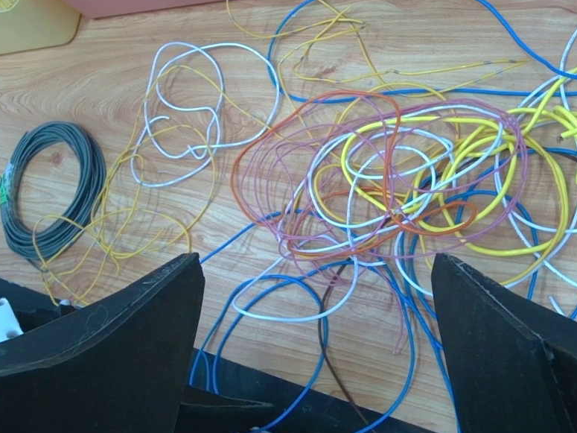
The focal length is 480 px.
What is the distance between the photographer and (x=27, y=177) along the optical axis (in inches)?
17.97

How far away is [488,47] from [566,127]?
0.075 meters

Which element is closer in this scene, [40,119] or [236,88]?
[236,88]

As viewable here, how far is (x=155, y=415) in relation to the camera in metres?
0.110

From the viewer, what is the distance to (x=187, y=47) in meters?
0.400

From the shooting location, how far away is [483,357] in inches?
3.95

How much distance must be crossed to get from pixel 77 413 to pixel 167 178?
31.2cm

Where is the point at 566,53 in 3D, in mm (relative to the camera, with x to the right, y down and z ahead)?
(157, -92, 259)

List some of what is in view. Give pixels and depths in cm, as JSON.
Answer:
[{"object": "dark coil", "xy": [49, 188], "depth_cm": 43.9}]

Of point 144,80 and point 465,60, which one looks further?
point 144,80

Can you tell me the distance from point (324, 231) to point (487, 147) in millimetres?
109

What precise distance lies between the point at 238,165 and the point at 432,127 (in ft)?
0.456

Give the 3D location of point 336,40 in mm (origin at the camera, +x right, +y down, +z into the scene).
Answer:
(34, -123, 334)

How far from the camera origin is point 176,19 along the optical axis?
412mm

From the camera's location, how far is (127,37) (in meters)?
0.437

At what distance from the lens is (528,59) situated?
270mm

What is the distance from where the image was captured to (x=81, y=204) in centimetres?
40.4

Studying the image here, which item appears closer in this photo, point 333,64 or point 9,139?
point 333,64
